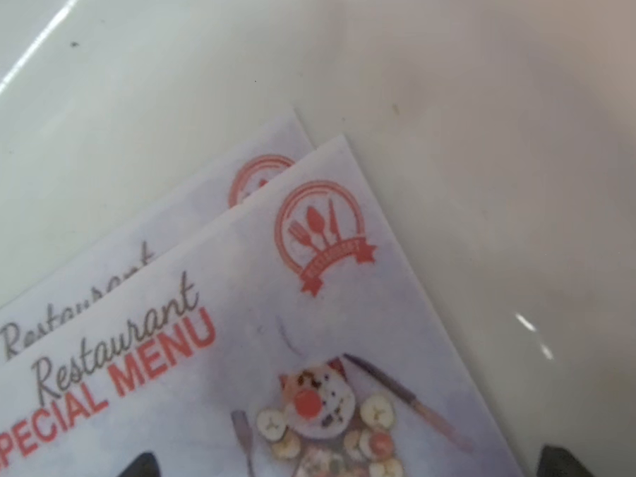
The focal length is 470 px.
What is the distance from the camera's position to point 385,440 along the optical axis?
10.6 centimetres

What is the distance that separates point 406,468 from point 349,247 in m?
0.047

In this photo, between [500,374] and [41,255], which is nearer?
[500,374]

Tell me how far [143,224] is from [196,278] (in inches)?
0.73

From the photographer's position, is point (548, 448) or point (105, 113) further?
point (105, 113)

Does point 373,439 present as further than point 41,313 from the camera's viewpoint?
No

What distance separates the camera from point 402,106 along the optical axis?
0.309ft

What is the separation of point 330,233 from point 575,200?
51mm

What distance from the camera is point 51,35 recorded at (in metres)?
0.119

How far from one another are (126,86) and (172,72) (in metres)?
0.013

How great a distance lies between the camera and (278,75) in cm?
10.2

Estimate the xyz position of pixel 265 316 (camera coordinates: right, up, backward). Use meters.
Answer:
(-0.012, -0.017, -0.113)

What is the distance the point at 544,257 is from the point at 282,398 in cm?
6.5

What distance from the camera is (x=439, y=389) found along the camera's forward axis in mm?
100

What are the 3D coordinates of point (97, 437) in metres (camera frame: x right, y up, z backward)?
(-0.057, -0.048, -0.132)

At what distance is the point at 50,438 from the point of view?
13.7 cm

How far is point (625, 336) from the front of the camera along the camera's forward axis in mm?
87

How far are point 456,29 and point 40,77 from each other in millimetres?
102

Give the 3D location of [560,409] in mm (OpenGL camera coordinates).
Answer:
(48, -32, -92)

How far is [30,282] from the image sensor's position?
0.437 feet

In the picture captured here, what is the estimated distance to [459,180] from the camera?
0.307ft
